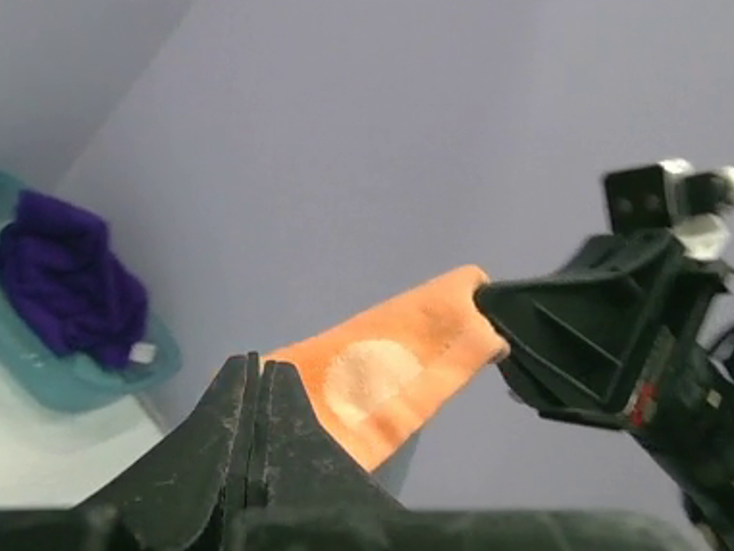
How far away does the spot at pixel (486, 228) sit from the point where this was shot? Depth: 0.851 metres.
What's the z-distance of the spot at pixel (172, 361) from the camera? The camera is 0.953 metres from the spot at pixel (172, 361).
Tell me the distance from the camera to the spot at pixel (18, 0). Depth: 0.755 metres.
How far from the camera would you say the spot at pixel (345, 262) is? 0.902 metres from the camera.
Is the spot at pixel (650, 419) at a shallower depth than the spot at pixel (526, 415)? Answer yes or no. yes
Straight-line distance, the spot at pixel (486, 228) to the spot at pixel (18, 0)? Straight line: 0.554 metres.
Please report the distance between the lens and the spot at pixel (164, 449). Depth: 0.094 metres.
